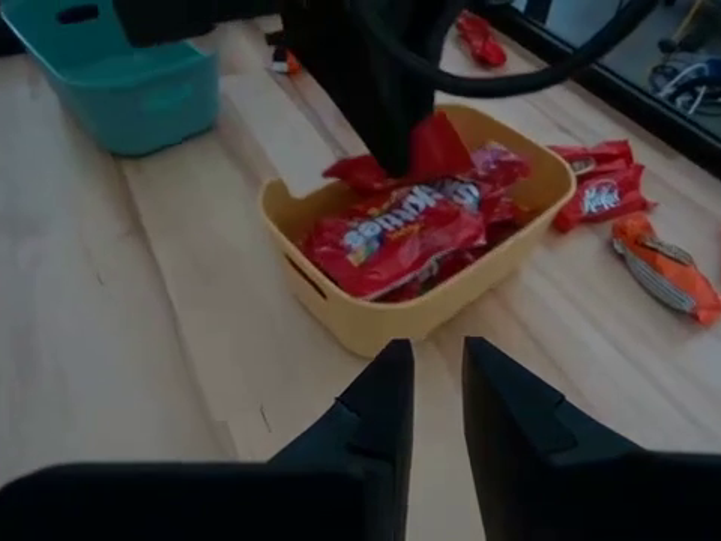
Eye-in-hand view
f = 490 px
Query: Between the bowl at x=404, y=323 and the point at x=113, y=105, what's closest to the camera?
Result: the bowl at x=404, y=323
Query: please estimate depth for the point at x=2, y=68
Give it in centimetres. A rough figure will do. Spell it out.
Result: forty-two centimetres
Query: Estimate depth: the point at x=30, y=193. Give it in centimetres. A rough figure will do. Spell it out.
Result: thirty-two centimetres
